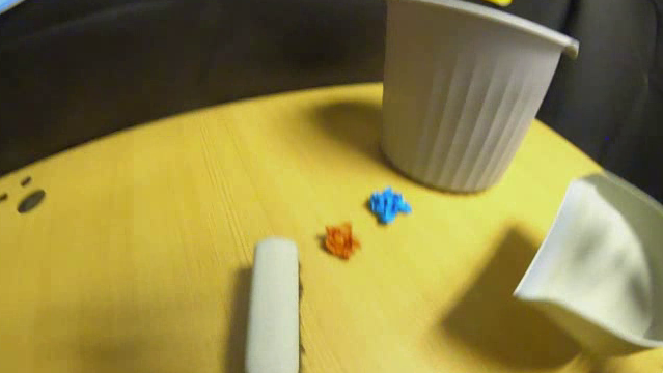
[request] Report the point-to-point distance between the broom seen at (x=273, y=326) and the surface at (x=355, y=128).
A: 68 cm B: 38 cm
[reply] B: 38 cm
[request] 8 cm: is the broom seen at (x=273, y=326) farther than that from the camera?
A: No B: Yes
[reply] B: Yes
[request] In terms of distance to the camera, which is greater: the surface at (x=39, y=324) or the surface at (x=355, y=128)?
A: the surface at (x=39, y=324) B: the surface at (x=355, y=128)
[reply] B: the surface at (x=355, y=128)
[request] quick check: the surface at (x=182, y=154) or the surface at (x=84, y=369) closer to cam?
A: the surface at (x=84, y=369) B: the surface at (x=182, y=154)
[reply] A: the surface at (x=84, y=369)
